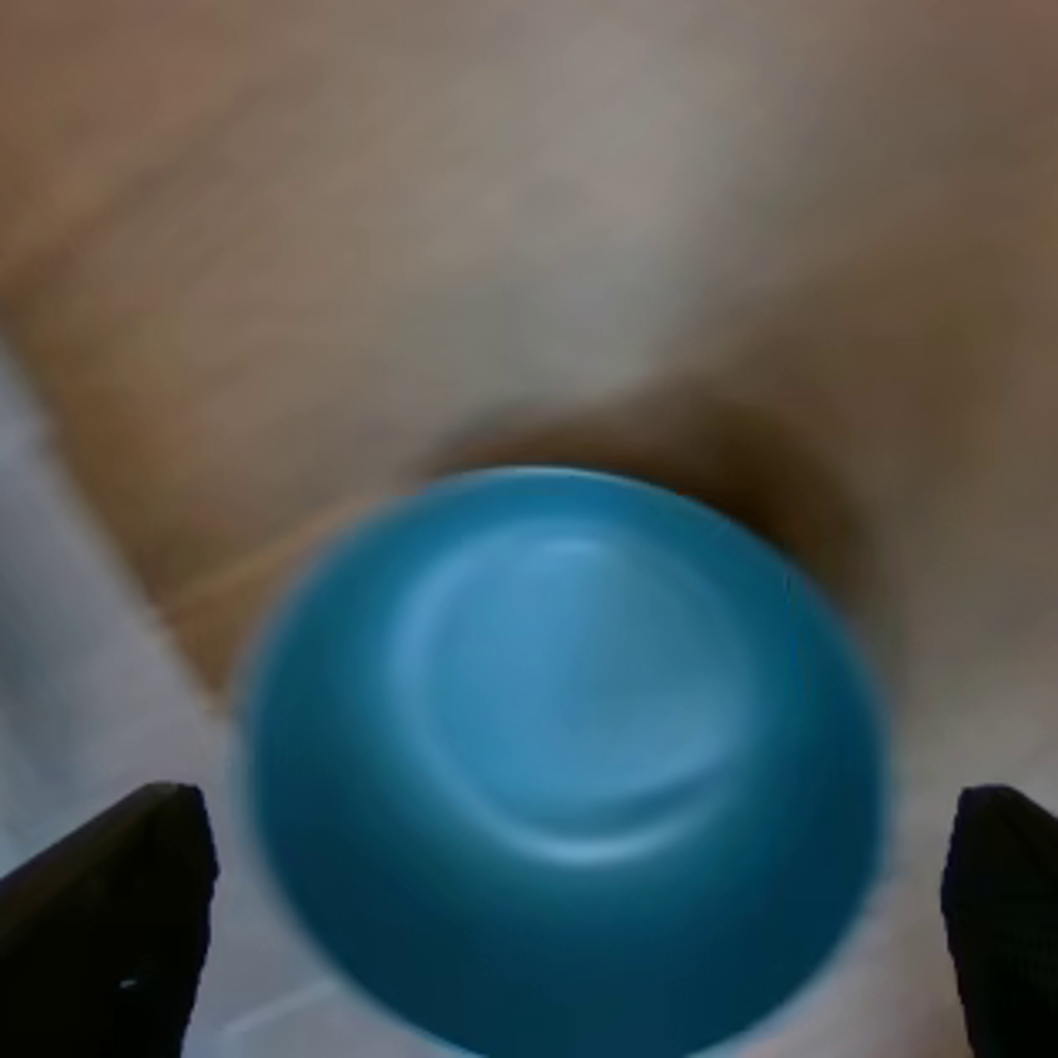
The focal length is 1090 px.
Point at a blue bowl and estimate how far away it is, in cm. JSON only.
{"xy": [564, 771], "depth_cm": 34.1}
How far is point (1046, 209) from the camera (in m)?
0.294
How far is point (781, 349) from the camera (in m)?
0.311
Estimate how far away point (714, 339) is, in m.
0.313
